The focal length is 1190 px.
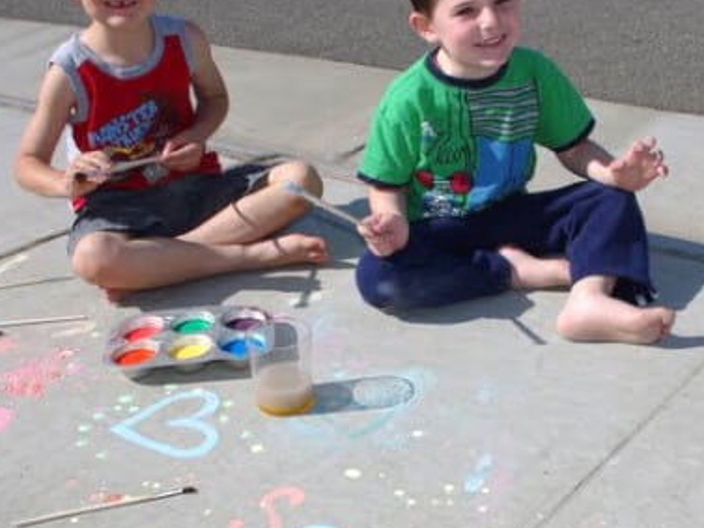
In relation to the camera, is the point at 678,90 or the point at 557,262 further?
the point at 678,90

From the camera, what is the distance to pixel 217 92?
366cm

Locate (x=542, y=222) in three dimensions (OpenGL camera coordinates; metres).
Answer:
(0.51, 0.11, -3.18)

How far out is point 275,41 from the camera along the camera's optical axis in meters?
6.22

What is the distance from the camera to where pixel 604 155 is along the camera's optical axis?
10.4 feet

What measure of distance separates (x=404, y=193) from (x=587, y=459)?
102 centimetres

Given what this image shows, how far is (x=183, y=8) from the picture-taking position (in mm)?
7298

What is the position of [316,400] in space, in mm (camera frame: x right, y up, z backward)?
(-81, -313, -2740)

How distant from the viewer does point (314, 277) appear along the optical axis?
11.2ft

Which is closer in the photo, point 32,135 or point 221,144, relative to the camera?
point 32,135

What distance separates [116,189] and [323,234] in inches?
24.9

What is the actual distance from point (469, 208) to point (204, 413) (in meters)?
0.95

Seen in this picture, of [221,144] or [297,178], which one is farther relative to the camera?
[221,144]

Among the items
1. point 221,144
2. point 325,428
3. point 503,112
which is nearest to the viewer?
point 325,428

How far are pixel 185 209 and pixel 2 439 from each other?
112cm

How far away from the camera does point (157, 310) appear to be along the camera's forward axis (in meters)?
3.26

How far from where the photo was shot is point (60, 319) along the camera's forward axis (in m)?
3.23

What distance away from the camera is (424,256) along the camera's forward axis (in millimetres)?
3101

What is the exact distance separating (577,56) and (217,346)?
10.3 ft

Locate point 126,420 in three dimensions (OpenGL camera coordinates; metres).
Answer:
(-0.51, -0.35, -2.71)

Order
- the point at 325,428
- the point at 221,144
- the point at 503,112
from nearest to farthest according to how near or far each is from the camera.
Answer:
the point at 325,428, the point at 503,112, the point at 221,144

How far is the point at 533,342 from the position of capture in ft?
9.49

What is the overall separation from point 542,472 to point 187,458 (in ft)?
2.46
